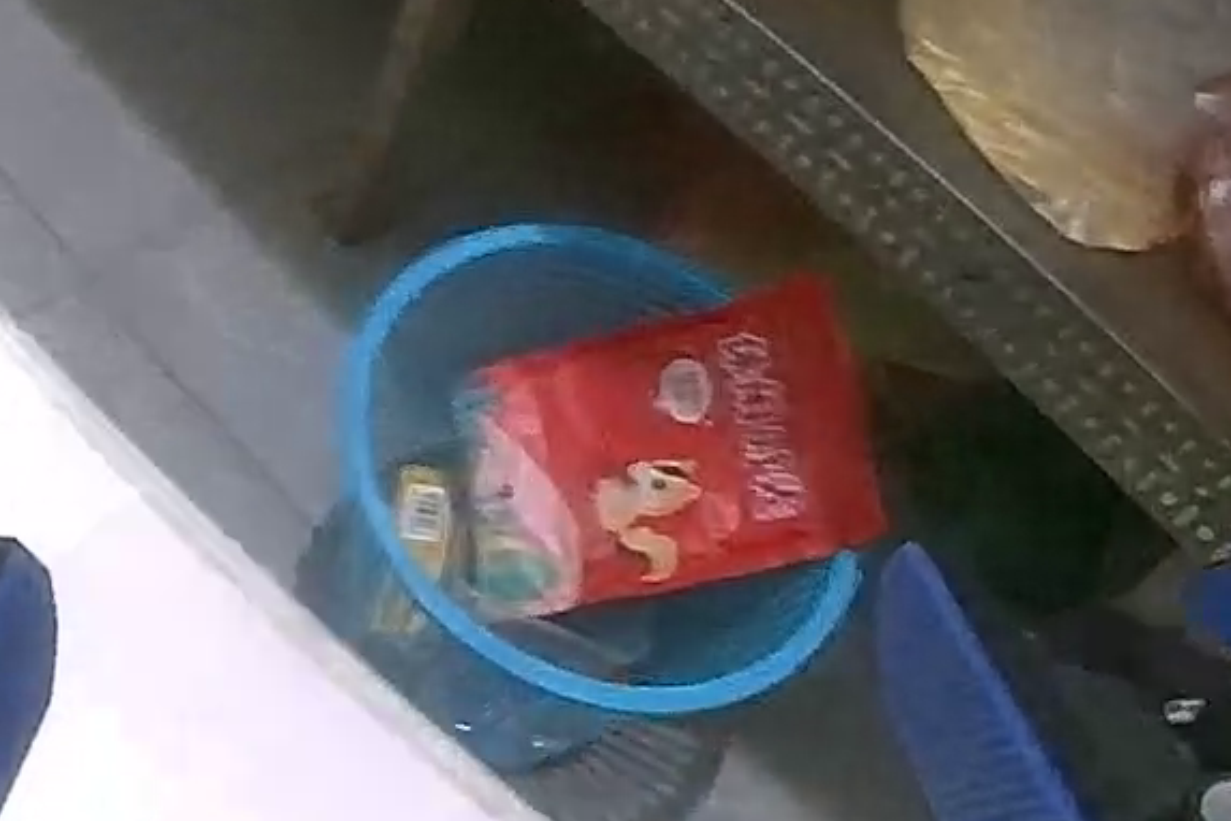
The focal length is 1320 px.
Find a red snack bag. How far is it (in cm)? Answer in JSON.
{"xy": [673, 456], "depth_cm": 64.1}
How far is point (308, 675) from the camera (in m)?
0.210
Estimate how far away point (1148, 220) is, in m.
0.539
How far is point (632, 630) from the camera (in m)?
0.636
